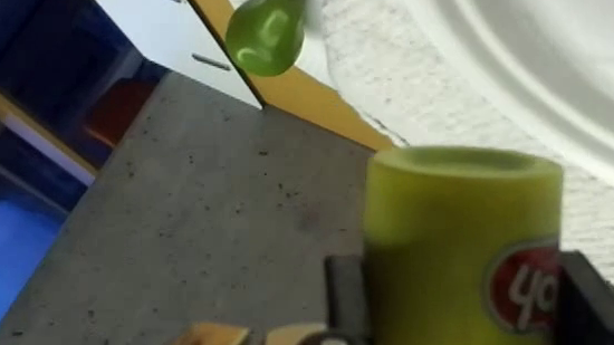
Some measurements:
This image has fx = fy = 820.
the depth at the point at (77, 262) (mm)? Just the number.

954

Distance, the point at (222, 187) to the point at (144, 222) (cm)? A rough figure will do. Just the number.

10

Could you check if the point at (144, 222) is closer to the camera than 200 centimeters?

Yes.

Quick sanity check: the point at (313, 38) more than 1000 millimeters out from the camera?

No.

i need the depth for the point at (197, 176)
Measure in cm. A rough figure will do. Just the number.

95

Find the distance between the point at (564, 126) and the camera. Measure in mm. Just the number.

213

